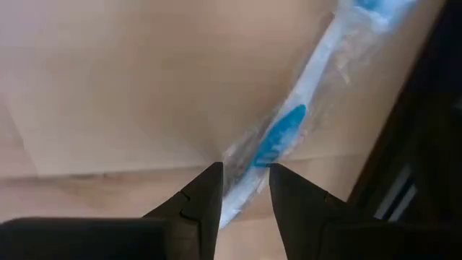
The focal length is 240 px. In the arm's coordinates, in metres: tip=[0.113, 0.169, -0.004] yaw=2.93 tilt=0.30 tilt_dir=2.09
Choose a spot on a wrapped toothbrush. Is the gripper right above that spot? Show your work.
Wrapped toothbrush: pixel (289, 130)
Where the gripper would land: (248, 162)
Gap right in the image ~ 0.019 m
Gap up in the image ~ 0.016 m
Image right, in the arm's axes = (cos(yaw), sin(yaw)) = (cos(2.93), sin(2.93)) = (-0.978, 0.210)
Image up, in the arm's axes = (-sin(yaw), cos(yaw)) = (-0.210, -0.978)
Move = gap right * image right + gap up * image up = 0.019 * (-0.978, 0.210) + 0.016 * (-0.210, -0.978) = (-0.022, -0.012) m
New position = tip + move = (0.113, 0.169) + (-0.022, -0.012) = (0.091, 0.157) m
Length of the move = sqrt((-0.022)**2 + (-0.012)**2) = 0.025 m
Lined up (within 0.02 m)? 0.025 >= 0.02, so no
